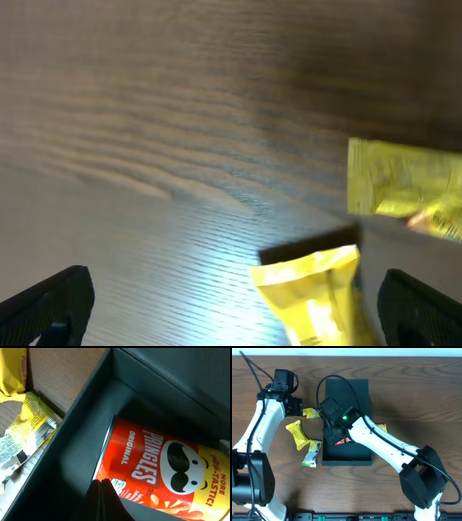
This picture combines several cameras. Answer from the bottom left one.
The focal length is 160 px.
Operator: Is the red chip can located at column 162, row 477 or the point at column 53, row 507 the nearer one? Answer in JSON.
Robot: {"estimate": "red chip can located at column 162, row 477"}
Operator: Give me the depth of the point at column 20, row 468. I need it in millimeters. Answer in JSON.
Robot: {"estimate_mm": 185}
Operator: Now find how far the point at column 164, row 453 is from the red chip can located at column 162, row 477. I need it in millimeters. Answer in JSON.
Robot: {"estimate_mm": 17}
